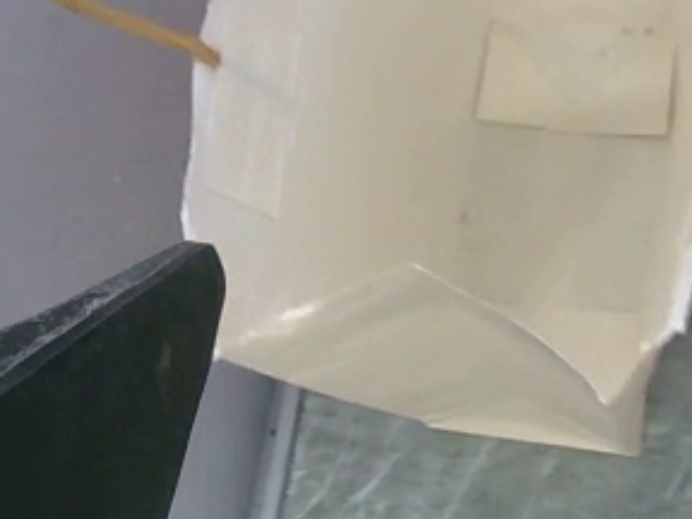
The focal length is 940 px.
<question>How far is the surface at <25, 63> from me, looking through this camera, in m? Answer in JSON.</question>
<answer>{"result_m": 0.371}</answer>
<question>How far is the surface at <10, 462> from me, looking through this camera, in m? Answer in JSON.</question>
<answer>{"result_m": 0.097}</answer>
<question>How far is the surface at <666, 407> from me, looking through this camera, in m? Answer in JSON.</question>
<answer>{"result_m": 0.510}</answer>
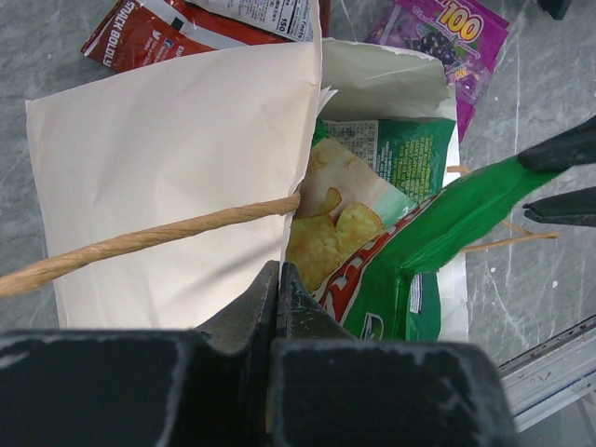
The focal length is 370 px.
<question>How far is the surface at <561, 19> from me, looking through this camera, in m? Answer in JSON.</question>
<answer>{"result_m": 0.460}</answer>
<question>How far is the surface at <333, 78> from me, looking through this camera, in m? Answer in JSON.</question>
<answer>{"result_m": 0.240}</answer>
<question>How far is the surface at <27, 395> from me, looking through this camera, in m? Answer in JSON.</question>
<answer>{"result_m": 0.031}</answer>
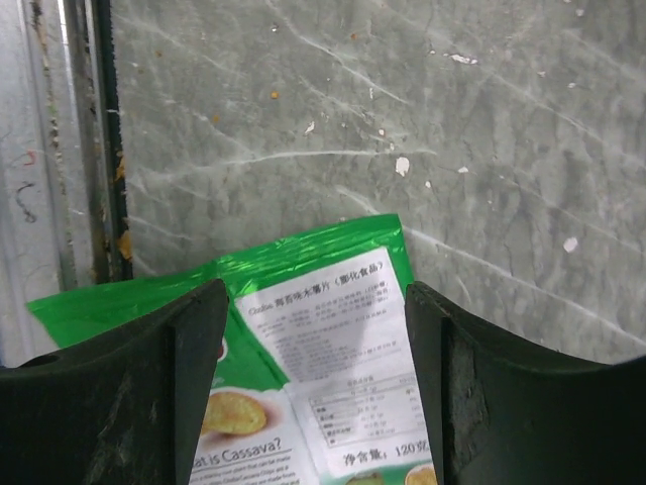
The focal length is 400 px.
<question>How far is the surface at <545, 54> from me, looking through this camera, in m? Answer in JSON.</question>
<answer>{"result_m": 0.172}</answer>
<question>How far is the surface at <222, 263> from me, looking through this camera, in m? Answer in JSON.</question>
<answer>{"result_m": 0.184}</answer>
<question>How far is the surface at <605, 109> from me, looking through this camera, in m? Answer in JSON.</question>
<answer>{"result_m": 0.178}</answer>
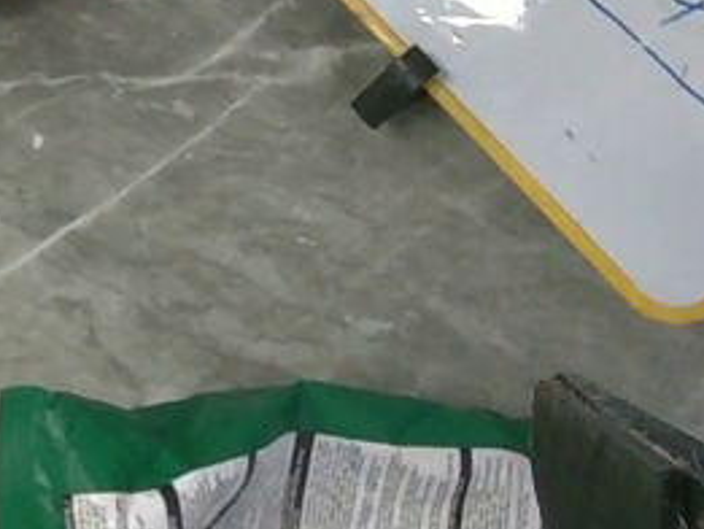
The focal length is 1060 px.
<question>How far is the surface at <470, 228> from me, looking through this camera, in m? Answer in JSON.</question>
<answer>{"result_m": 0.399}</answer>
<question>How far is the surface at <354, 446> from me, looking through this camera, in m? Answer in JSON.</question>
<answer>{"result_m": 0.310}</answer>
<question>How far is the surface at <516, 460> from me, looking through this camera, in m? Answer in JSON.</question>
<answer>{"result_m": 0.327}</answer>
